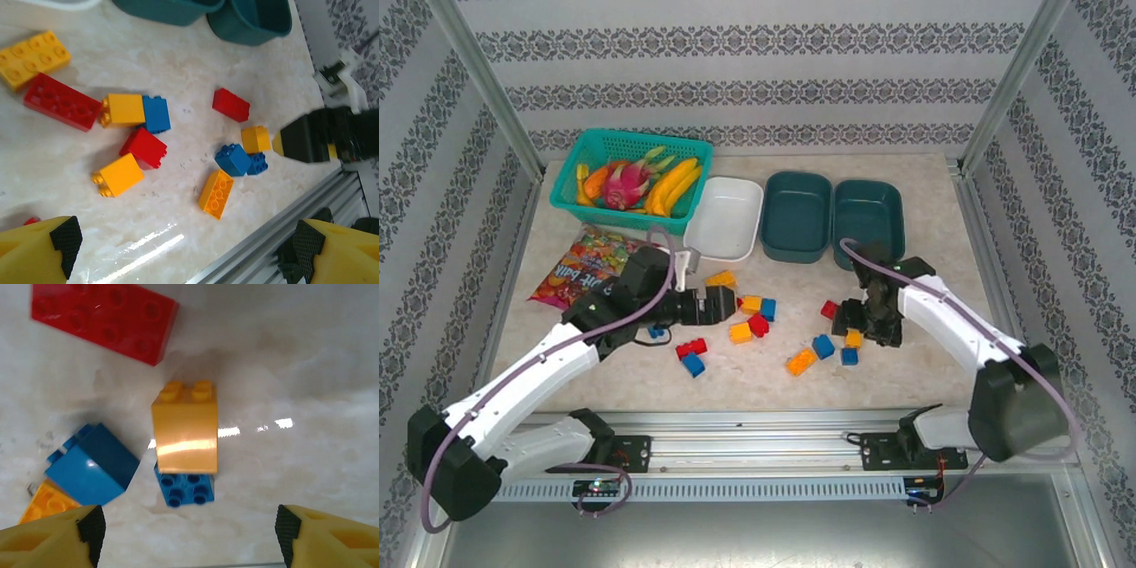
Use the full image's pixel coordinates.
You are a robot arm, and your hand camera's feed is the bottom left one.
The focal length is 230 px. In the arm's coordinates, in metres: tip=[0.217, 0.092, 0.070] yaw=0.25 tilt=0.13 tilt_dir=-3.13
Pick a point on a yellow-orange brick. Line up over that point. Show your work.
Yellow-orange brick: pixel (185, 429)
Spot straight below the gripper: (197, 471)
Error right in the picture ≈ -0.006 m
Error up in the picture ≈ 0.024 m
Picture right, in the arm's axes = (cos(yaw), sin(yaw)) = (cos(0.25), sin(0.25)) = (0.969, 0.247)
Picture up, in the arm's axes = (-sin(yaw), cos(yaw)) = (-0.247, 0.969)
Move = error right · picture right + error up · picture up = -0.006 · (0.969, 0.247) + 0.024 · (-0.247, 0.969) = (-0.012, 0.022) m
Goal = tip + move = (0.217, 0.092) + (-0.012, 0.022) = (0.205, 0.114) m
Length of the move = √((-0.012)² + 0.022²) = 0.025 m
Already lined up (within 0.02 m)? 0.025 ≥ 0.02, so no
